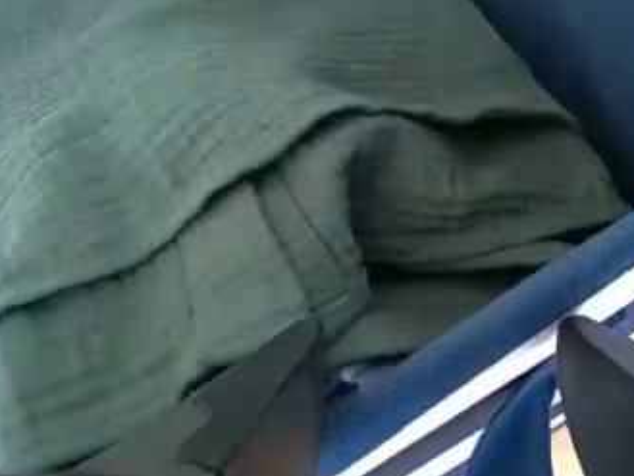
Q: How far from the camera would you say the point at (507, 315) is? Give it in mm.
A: about 99 mm
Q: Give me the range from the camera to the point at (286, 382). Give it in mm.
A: about 78 mm
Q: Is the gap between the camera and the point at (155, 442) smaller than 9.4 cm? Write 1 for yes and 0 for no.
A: 1
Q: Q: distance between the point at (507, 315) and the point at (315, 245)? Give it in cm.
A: about 6 cm
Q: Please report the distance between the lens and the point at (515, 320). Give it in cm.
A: about 10 cm
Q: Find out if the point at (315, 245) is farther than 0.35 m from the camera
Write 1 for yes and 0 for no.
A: 0
